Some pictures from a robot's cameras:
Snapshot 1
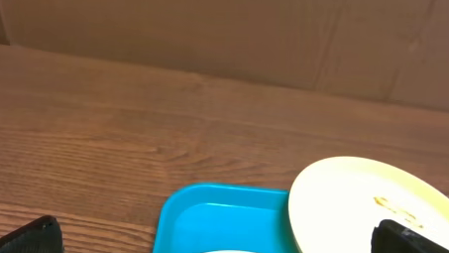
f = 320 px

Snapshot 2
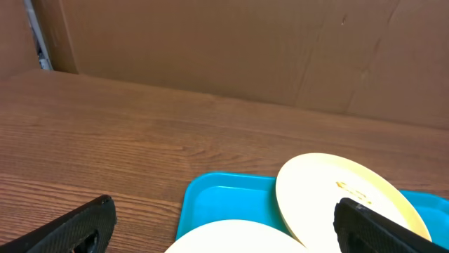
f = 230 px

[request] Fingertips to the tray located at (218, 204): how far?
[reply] 21.5cm
